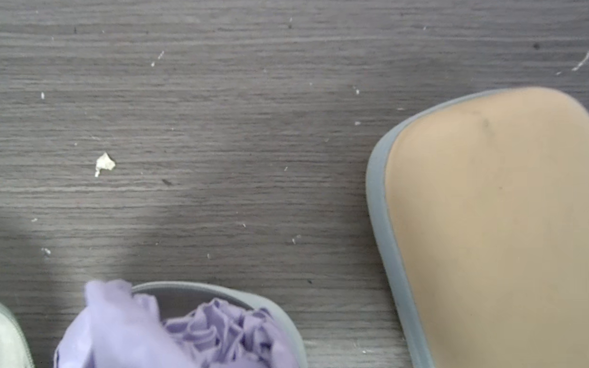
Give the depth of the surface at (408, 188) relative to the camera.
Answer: 4.7 inches
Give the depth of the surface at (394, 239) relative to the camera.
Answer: 4.8 inches
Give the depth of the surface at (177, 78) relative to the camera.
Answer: 5.8 inches
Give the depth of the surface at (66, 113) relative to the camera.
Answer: 5.3 inches
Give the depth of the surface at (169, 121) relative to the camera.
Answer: 5.6 inches
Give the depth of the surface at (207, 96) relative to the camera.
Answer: 5.8 inches
